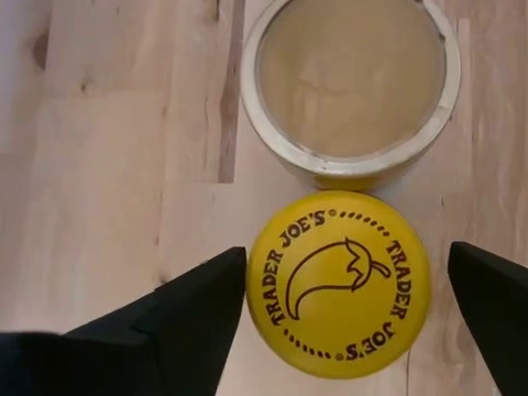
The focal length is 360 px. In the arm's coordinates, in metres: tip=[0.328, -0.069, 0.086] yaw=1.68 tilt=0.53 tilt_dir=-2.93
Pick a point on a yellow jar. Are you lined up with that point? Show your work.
Yellow jar: at (338, 284)
Spot straight below the gripper: (349, 263)
Offset right in the picture ≈ -0.004 m
Offset up in the picture ≈ -0.006 m
Picture right, in the arm's axes = (cos(yaw), sin(yaw)) = (cos(1.68), sin(1.68)) = (-0.109, 0.994)
Picture up, in the arm's axes = (-sin(yaw), cos(yaw)) = (-0.994, -0.109)
Move = offset right * picture right + offset up * picture up = -0.004 * (-0.109, 0.994) + (-0.006) * (-0.994, -0.109) = (0.006, -0.003) m
Target = tip + move = (0.328, -0.069) + (0.006, -0.003) = (0.334, -0.072) m
Distance to move = sqrt(0.006^2 + (-0.003)^2) = 0.007 m
Lined up (within 0.02 m)? 0.007 < 0.02, so yes
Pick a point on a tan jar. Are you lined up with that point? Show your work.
Tan jar: at (348, 86)
Spot straight below the gripper: (349, 263)
Offset right in the picture ≈ 0.000 m
Offset up in the picture ≈ 0.046 m
Picture right, in the arm's axes = (cos(yaw), sin(yaw)) = (cos(1.68), sin(1.68)) = (-0.109, 0.994)
Picture up, in the arm's axes = (-sin(yaw), cos(yaw)) = (-0.994, -0.109)
Move = offset right * picture right + offset up * picture up = 0.000 * (-0.109, 0.994) + 0.046 * (-0.994, -0.109) = (-0.046, -0.005) m
Target = tip + move = (0.328, -0.069) + (-0.046, -0.005) = (0.282, -0.074) m
Distance to move = sqrt((-0.046)^2 + (-0.005)^2) = 0.046 m
Lined up (within 0.02 m)? 0.046 >= 0.02, so no
